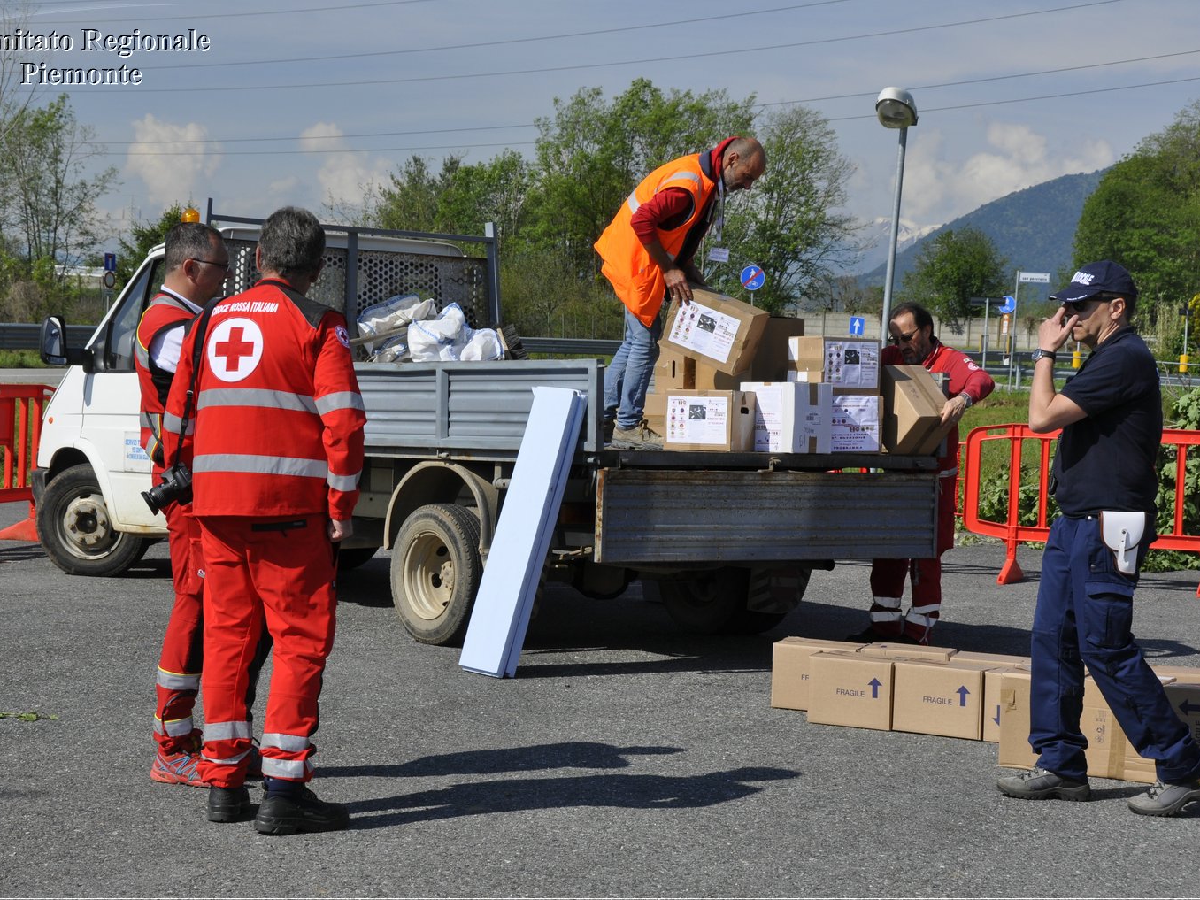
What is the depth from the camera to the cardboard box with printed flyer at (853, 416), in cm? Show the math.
Opposite edges: (856, 388), (856, 452)
Real size across the line of sight ≈ 34.0 cm
Apparent size = 452 − 388 = 64 px
Focal length ≈ 1420 px
Distance from the camera = focal length × real size / apparent size = 1420 × 34.0 / 64 = 754.4 cm
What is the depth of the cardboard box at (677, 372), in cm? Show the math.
Opposite edges: (665, 348), (665, 391)
Real size across the line of sight ≈ 23.5 cm
Apparent size = 391 − 348 = 43 px
Distance from the camera = focal length × real size / apparent size = 1420 × 23.5 / 43 = 776.0 cm
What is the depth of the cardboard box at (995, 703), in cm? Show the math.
Opposite edges: (1001, 666), (984, 741)
Real size across the line of sight ≈ 33.4 cm
Apparent size = √((1001 − 984)² + (741 − 666)²) = 77 px
Distance from the camera = focal length × real size / apparent size = 1420 × 33.4 / 77 = 615.9 cm
